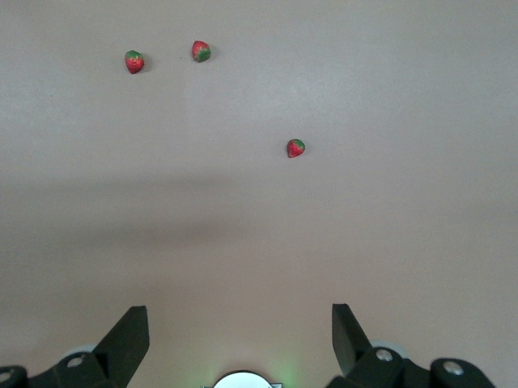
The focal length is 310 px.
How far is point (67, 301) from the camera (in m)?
0.653
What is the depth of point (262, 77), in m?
0.581
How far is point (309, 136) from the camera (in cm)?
61.0
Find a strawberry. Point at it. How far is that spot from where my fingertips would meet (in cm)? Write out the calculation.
Where the fingertips would meet: at (240, 309), depth ≈ 16.4 cm
Strawberry: at (200, 48), depth ≈ 54.3 cm
Forward = object depth − fingertip depth = 54.3 − 16.4 = 37.9 cm
Right of the fingertips ≈ -9.5 cm
Down from the fingertips ≈ -31.7 cm
Straight-line distance = √(forward² + right² + down²) = √(37.9² + (-9.5)² + (-31.7)²) = 50.3 cm
